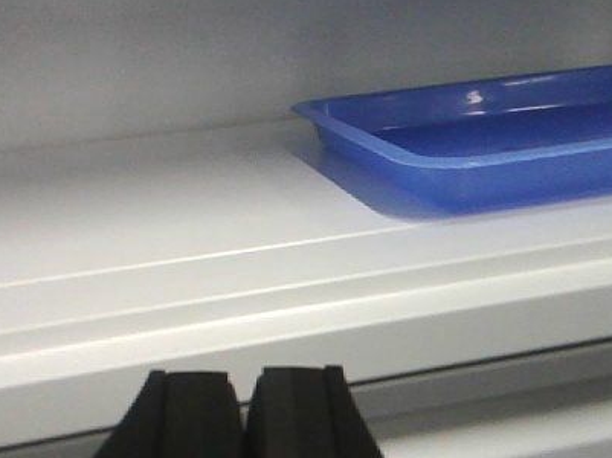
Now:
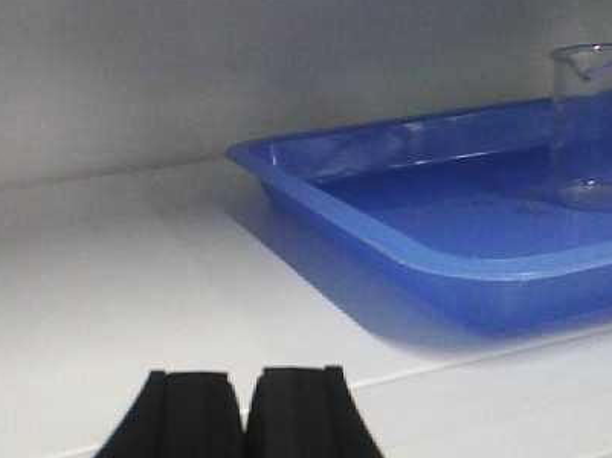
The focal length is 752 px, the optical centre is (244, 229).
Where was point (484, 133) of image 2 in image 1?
[497, 100]
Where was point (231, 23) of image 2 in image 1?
[301, 12]
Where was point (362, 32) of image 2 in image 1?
[407, 20]
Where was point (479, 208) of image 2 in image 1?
[477, 149]
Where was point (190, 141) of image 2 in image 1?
[265, 105]
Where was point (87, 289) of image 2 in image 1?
[193, 191]
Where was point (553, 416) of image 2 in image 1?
[474, 244]
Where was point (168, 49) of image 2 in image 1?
[251, 32]
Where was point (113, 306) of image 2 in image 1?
[211, 199]
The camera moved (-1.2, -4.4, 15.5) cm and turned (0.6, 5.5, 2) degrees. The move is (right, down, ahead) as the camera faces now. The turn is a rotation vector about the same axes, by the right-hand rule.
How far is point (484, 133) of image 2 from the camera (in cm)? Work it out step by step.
Same point in image 1: (497, 100)
Lens distortion: small
With the camera's turn undone = (497, 100) rotated by (-0.6, -5.5, -2) degrees = (414, 104)
Disparity in x = 414 − 484 = -70 px
Pixels from centre = 414 − 244 = 170 px
Depth = (focal length × move right − pixels from centre × move ahead) / disparity = (752 × (-1.2) − 170 × 15.5) / (-70) = (-902.4 − 2635) / (-70) = -3537.4 / (-70) = 50.5 cm
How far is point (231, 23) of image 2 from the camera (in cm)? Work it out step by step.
Same point in image 1: (301, 12)
Lens distortion: small
With the camera's turn undone = (301, 12) rotated by (-0.6, -5.5, -2) degrees = (221, 20)
Disparity in x = 221 − 231 = -10 px
Pixels from centre = 221 − 244 = -23 px
Depth = (focal length × move right − pixels from centre × move ahead) / disparity = (752 × (-1.2) − (-23) × 15.5) / (-10) = (-902.4 − (-356.5)) / (-10) = -545.9 / (-10) = 54.6 cm
